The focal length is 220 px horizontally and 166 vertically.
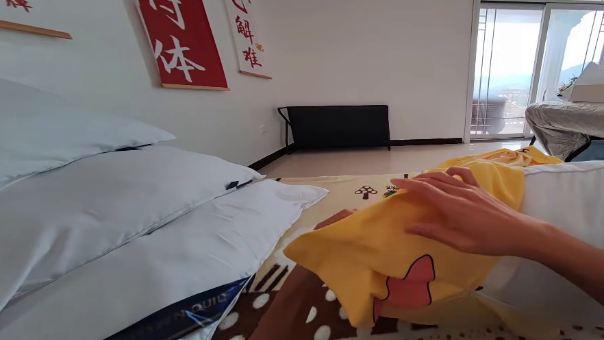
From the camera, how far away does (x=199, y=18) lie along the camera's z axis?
1565mm

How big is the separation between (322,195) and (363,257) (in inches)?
27.30

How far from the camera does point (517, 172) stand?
228 millimetres

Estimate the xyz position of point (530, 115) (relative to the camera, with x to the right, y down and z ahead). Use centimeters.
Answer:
(156.5, -48.5, 105.8)

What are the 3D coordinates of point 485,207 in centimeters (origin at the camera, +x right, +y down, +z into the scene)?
(15.4, 5.1, 16.2)

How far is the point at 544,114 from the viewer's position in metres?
0.907

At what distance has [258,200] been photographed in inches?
30.58

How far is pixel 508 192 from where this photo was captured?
0.721ft

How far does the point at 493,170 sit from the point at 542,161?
2.210ft

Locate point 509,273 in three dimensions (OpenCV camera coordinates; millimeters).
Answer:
(241, 178, 223)

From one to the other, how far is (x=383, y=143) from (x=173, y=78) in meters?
1.740

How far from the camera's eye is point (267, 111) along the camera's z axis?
236.1 centimetres

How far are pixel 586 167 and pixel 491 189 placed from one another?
157mm

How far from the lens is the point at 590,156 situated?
1.109 metres

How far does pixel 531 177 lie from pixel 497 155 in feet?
1.906

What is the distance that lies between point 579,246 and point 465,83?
8.799 feet

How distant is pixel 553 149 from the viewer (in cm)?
113.3

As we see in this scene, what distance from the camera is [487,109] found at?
2.197 metres
